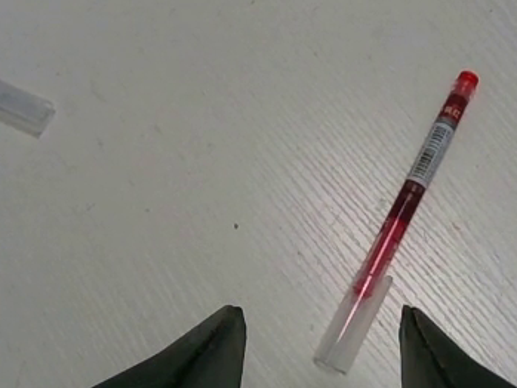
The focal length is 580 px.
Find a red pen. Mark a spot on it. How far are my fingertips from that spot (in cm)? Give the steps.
Where the fingertips would meet: at (321, 322), depth: about 14.9 cm
Red pen: at (342, 338), depth: about 23.6 cm
Ahead = object depth - fingertip depth = 23.6 - 14.9 = 8.7 cm
Right of the fingertips: about 0.5 cm
Down from the fingertips: about 1.6 cm
Total distance = sqrt(ahead^2 + right^2 + down^2) = sqrt(8.7^2 + 0.5^2 + 1.6^2) = 8.9 cm
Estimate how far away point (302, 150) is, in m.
0.26
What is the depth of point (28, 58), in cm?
26.4
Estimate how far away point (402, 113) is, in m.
0.26
